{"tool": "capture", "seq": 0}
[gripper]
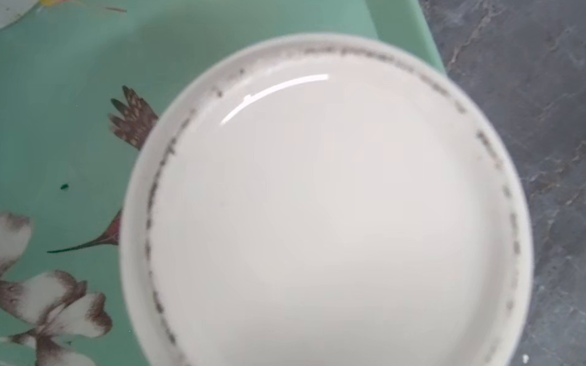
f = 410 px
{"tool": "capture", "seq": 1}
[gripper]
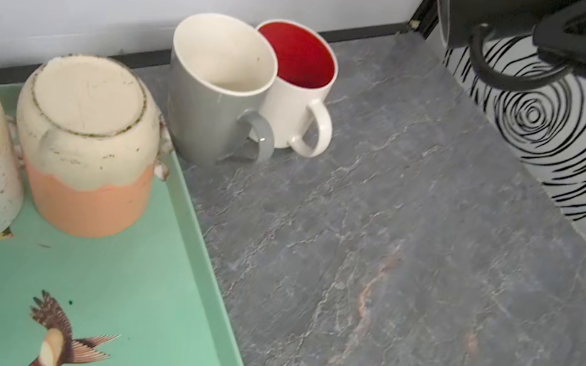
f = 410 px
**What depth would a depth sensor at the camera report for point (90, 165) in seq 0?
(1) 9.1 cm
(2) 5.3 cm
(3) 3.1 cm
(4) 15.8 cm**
4

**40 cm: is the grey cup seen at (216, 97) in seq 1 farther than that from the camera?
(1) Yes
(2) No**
2

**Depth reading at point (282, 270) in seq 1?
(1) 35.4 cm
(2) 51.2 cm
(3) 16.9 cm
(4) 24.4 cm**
1

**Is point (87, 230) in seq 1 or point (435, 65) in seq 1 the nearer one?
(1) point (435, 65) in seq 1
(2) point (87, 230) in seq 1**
2

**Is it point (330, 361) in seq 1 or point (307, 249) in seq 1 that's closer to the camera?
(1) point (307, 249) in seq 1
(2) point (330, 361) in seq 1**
2

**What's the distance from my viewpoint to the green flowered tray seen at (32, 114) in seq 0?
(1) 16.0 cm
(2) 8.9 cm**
1

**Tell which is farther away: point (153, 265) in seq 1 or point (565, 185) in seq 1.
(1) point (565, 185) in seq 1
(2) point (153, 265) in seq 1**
1

